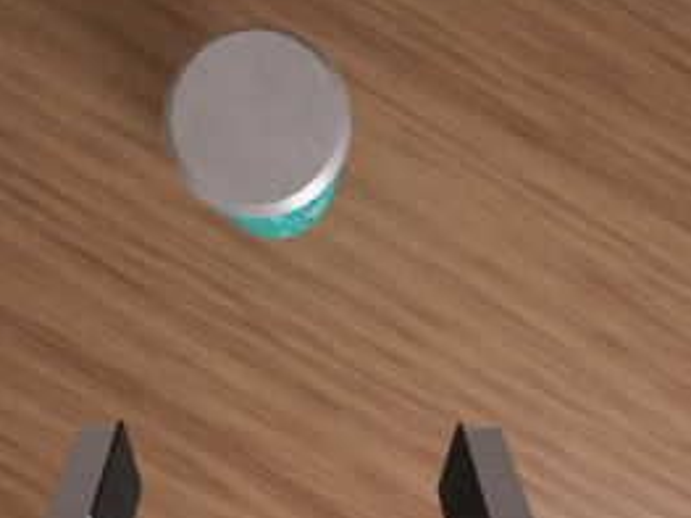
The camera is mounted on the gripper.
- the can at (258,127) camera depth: 194 mm
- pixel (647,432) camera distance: 328 mm
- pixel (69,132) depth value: 307 mm
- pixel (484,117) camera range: 326 mm
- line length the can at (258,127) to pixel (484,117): 172 mm
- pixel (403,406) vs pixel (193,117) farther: Pixel (403,406)
